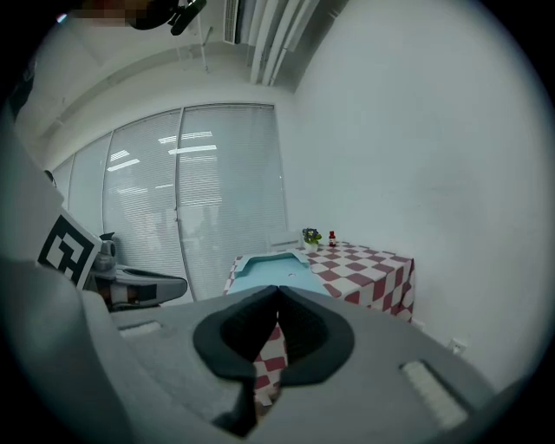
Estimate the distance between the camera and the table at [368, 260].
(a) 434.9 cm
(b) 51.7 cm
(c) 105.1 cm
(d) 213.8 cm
(b) 51.7 cm

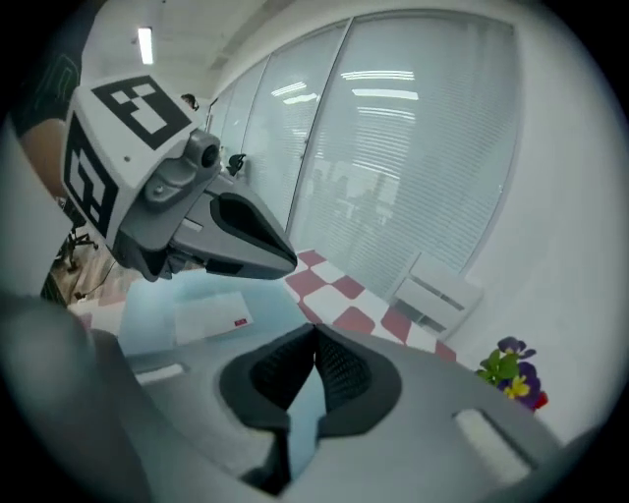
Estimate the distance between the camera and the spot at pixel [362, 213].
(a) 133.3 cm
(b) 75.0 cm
(b) 75.0 cm

